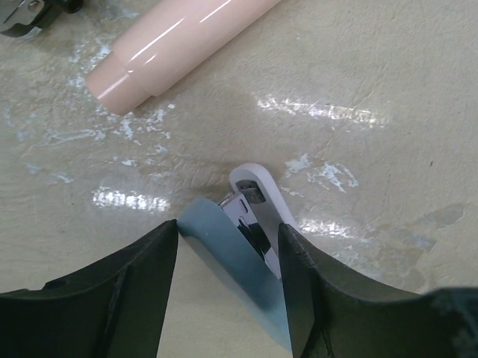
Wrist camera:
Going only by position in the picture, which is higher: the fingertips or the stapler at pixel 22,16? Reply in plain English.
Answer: The stapler at pixel 22,16 is higher in the picture.
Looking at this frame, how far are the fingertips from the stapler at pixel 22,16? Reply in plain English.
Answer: Straight-line range from the fingertips to the stapler at pixel 22,16: 13.2 cm.
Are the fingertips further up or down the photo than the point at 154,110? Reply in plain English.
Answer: The fingertips are further down in the photo.
